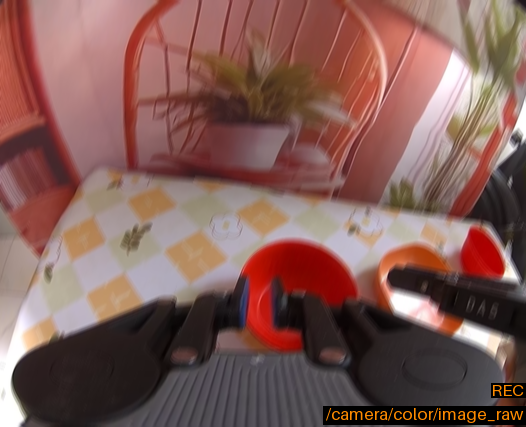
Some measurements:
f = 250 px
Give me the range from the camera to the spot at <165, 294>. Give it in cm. About 25 centimetres
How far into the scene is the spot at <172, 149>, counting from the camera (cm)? About 40 centimetres
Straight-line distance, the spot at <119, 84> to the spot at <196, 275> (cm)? About 28 centimetres
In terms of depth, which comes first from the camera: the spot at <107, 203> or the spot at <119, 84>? The spot at <119, 84>
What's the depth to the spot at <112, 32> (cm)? About 21 centimetres
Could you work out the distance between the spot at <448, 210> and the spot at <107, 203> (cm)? About 84 centimetres
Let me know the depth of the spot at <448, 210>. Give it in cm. About 61 centimetres
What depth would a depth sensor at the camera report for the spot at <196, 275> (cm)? About 27 centimetres
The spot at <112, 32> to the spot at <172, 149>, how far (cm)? About 23 centimetres
